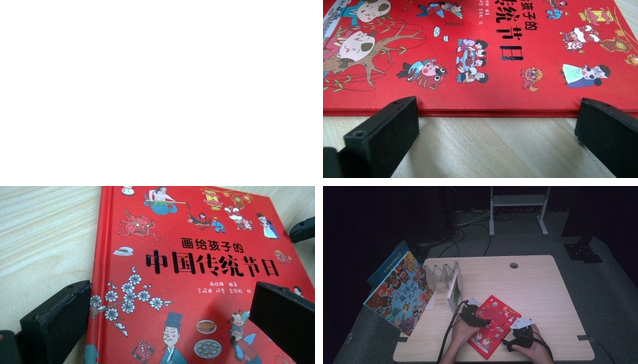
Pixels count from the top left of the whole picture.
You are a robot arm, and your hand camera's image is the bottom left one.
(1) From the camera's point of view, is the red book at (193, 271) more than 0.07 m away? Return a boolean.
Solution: true
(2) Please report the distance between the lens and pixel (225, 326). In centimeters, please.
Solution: around 9.2 cm
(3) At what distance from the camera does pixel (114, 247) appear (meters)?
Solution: around 0.098 m
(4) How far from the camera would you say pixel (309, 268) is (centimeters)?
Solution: around 16.1 cm
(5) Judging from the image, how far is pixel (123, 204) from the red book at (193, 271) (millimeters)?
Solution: around 70 mm
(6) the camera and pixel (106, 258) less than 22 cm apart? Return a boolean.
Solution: true
